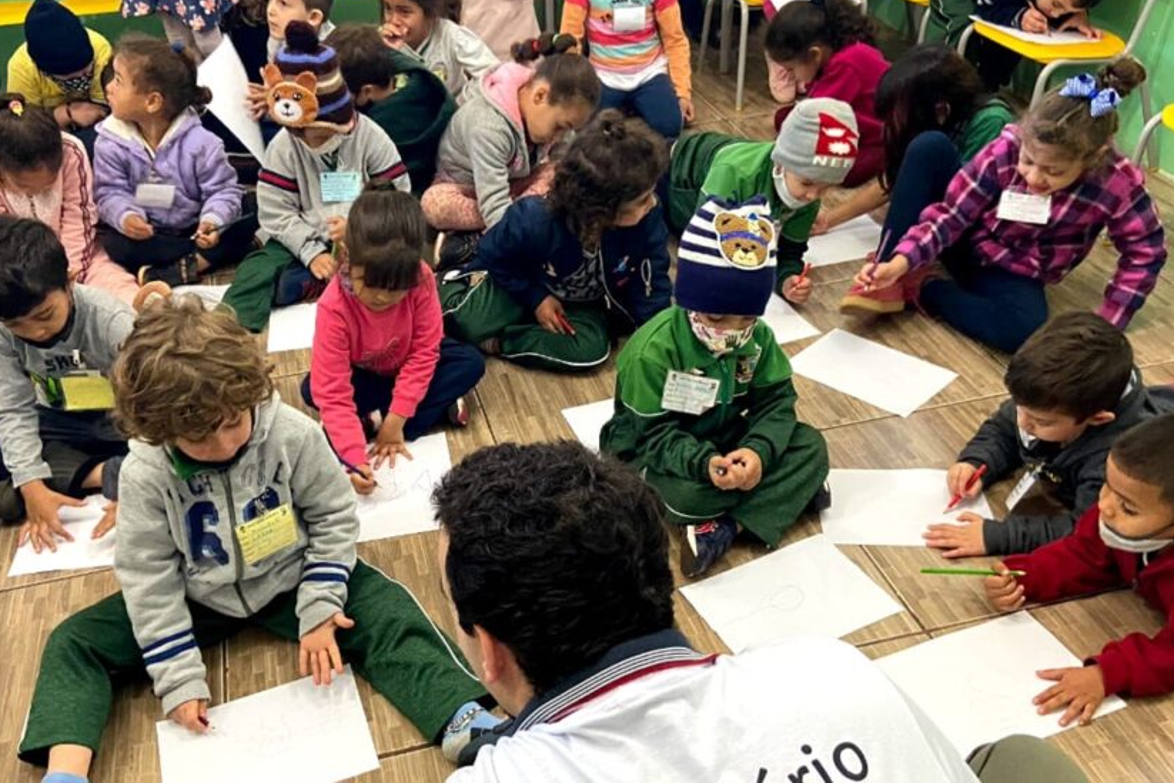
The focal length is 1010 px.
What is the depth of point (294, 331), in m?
2.869
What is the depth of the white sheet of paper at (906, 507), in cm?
215.2
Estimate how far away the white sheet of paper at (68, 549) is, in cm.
209.0
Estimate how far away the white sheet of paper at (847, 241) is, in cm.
319.9
